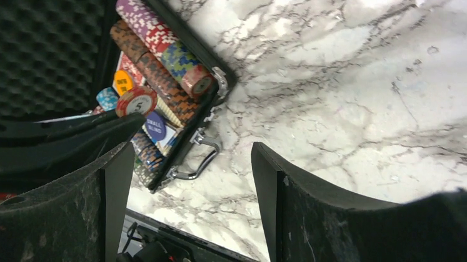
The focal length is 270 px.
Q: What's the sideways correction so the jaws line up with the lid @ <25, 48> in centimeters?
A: left by 24.5 cm
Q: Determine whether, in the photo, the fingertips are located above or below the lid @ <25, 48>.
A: below
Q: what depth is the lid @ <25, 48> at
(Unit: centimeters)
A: about 37.9 cm
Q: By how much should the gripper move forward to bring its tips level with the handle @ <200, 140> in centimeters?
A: about 12.1 cm
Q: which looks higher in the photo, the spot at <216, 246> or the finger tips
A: the finger tips
